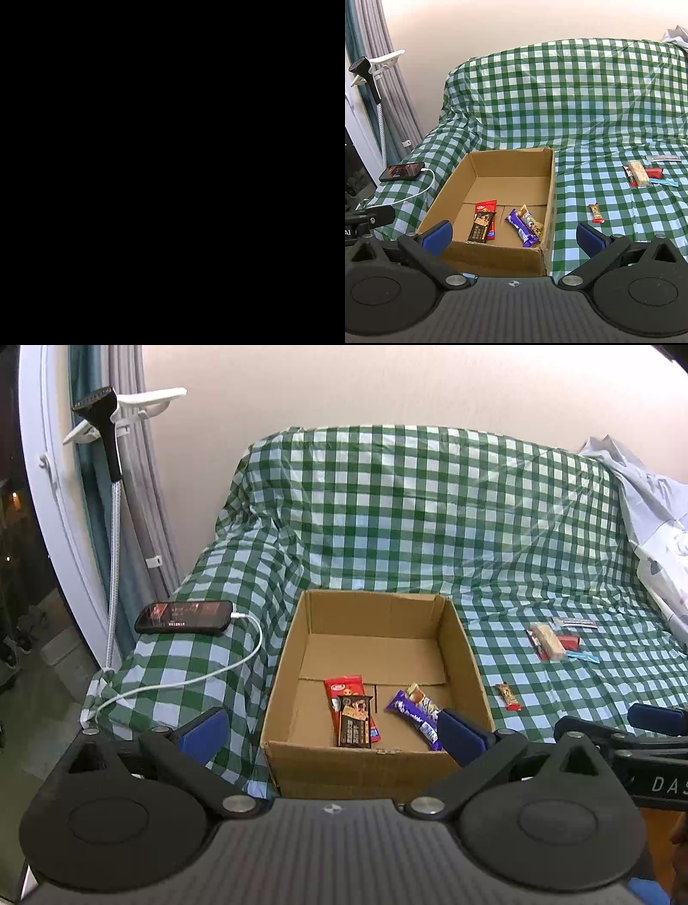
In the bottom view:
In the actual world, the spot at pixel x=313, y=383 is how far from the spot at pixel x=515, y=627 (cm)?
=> 88.7 cm
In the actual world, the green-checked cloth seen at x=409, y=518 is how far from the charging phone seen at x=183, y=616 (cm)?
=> 61.5 cm
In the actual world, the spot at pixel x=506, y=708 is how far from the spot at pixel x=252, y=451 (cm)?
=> 86.6 cm
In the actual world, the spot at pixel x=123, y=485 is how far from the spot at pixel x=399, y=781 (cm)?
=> 90.1 cm
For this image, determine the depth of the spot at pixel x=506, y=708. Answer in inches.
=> That's 20.0 in.
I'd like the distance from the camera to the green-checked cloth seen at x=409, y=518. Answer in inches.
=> Its depth is about 31.4 in.
